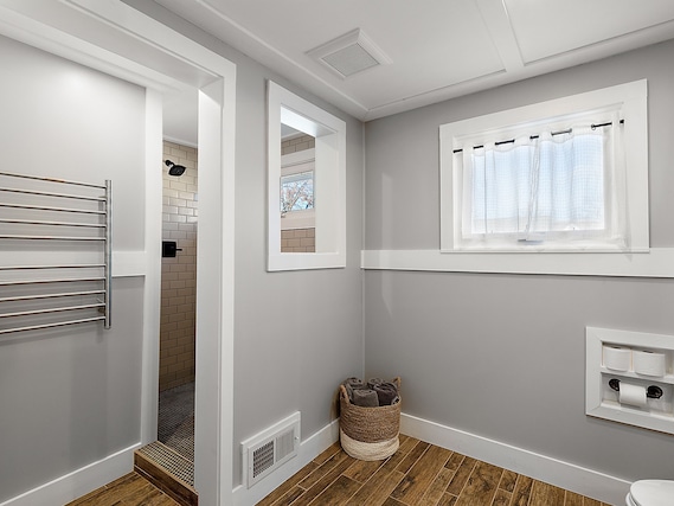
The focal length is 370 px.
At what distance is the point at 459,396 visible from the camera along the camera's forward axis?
2.34 m

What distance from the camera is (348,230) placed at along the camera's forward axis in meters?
2.64

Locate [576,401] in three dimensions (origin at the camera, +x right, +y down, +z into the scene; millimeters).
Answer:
(1297, 802, 1947)

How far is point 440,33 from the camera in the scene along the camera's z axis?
5.66 ft

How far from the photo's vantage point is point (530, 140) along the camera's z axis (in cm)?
211

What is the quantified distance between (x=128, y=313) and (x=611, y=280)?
2.74 m

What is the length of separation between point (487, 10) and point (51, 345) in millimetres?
2647

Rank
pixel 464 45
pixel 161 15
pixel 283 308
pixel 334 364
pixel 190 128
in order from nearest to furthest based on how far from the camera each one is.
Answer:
pixel 161 15 < pixel 464 45 < pixel 283 308 < pixel 334 364 < pixel 190 128

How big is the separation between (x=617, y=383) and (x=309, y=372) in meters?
1.70

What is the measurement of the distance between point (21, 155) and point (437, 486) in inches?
109

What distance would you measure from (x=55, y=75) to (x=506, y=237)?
2.66 meters

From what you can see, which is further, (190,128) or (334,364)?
(190,128)

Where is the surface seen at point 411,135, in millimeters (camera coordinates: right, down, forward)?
(522, -817, 2535)

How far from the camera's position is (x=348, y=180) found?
8.65ft

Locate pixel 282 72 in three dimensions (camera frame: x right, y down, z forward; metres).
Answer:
(-0.31, -1.02, 2.08)

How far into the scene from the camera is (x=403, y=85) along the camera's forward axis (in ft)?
7.31

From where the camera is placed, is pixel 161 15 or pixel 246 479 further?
pixel 246 479

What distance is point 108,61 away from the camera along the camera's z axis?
2.03 m

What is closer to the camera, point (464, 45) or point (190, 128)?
point (464, 45)

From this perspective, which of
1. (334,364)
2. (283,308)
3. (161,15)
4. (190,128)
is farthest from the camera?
(190,128)

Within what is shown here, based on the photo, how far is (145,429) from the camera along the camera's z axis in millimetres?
2320

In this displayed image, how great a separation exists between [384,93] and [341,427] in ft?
7.20

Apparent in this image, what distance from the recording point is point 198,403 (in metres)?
1.86
